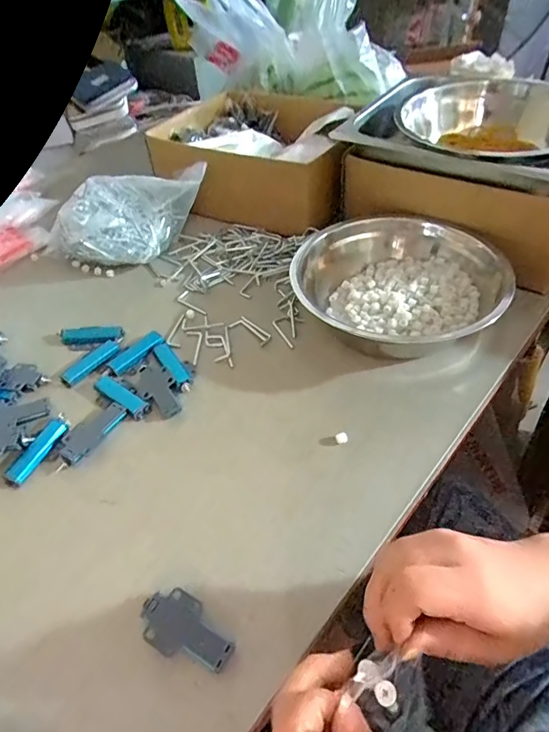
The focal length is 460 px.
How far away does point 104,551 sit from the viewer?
1.338 ft

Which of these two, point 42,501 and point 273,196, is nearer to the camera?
point 42,501

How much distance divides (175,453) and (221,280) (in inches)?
11.68

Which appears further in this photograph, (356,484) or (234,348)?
(234,348)

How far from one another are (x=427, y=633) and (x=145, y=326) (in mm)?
500

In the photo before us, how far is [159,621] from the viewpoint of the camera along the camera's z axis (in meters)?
0.351

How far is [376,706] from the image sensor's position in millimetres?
245

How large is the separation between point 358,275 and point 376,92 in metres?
0.419

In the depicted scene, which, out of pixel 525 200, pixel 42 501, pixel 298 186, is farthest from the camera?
pixel 298 186

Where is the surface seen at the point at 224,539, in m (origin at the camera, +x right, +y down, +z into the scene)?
(-0.044, 0.154, 0.404)

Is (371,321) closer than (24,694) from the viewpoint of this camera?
No

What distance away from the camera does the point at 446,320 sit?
537mm

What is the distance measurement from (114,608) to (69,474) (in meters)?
0.149

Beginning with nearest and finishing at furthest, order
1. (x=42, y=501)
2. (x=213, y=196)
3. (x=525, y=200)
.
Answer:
(x=42, y=501) → (x=525, y=200) → (x=213, y=196)

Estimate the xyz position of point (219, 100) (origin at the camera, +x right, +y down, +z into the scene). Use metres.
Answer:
(-0.106, -0.509, 0.875)

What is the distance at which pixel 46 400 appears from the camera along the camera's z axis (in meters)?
0.525

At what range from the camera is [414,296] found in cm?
56.6

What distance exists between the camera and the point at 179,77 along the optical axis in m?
1.565

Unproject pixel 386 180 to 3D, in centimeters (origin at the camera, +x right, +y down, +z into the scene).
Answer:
(15.8, -26.2, 64.7)

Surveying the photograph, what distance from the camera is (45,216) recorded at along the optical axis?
0.822 meters

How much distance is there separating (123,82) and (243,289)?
0.866 meters

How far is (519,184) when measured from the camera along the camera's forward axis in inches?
20.69

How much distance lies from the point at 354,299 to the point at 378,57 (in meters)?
0.515
